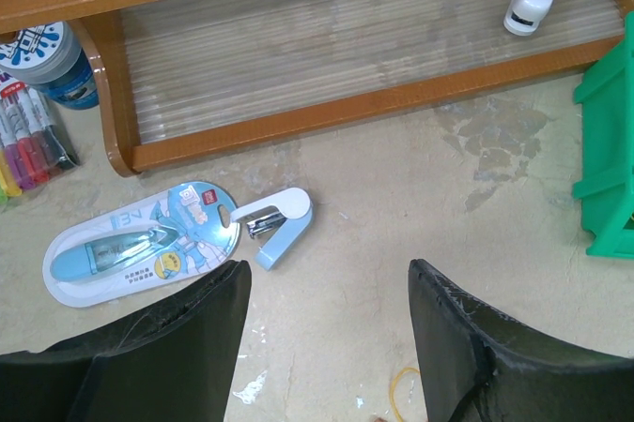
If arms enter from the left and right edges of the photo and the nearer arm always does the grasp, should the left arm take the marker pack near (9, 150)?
yes

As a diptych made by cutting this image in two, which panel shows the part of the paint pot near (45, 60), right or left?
left

